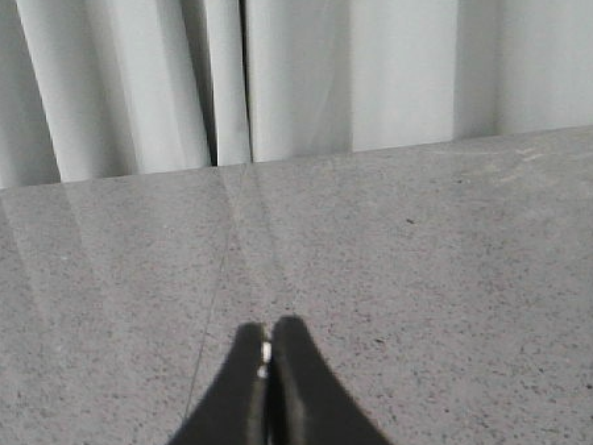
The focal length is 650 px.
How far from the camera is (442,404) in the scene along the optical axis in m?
0.387

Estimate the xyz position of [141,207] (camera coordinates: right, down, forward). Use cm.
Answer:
(-16.5, -1.6, 68.5)

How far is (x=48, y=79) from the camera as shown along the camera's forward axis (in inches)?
28.75

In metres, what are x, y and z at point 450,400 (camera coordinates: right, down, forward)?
(0.089, 0.103, 0.389)

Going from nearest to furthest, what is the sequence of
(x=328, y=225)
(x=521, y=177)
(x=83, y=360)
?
(x=83, y=360) → (x=328, y=225) → (x=521, y=177)

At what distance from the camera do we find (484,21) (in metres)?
0.706

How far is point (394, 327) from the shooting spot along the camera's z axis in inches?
17.93

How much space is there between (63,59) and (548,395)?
0.603 metres

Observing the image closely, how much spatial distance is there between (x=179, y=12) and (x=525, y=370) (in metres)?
0.513

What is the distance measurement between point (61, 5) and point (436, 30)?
0.414 m

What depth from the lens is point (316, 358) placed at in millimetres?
98

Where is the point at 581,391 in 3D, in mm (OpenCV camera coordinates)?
(162, 96, 386)

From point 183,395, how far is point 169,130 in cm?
40.6

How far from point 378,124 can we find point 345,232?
0.737 ft

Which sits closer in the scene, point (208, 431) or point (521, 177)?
point (208, 431)

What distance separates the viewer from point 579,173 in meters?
0.638

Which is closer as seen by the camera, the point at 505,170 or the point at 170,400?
the point at 170,400

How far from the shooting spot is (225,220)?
63.4cm

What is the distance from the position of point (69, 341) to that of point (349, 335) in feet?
0.684

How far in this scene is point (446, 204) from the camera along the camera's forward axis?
611 mm

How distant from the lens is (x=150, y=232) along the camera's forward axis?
2.066 ft

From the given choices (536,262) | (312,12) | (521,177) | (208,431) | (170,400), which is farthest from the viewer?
(312,12)

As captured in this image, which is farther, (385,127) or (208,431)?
(385,127)
